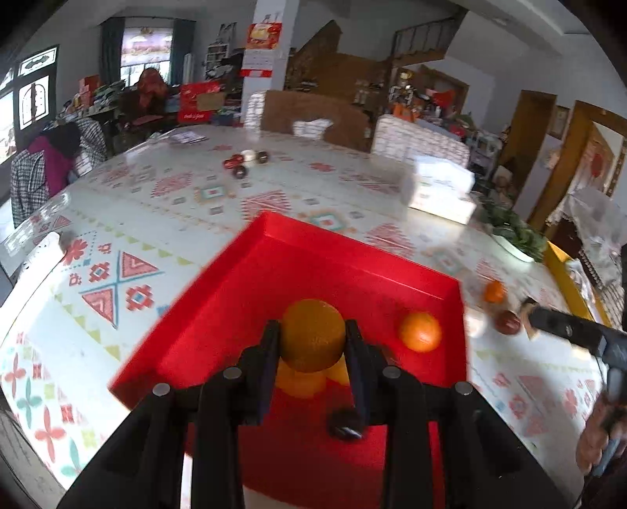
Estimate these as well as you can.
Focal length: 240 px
1. Would the spot at <464, 392> be more than 12 centimetres from the camera in this shot? (Y/N)
N
2. Would the spot at <368, 129> be more than 200 centimetres from the camera in this shot? (Y/N)
N
3. Would the spot at <378, 99> be more than 100 centimetres from the camera in this shot? (Y/N)
Y
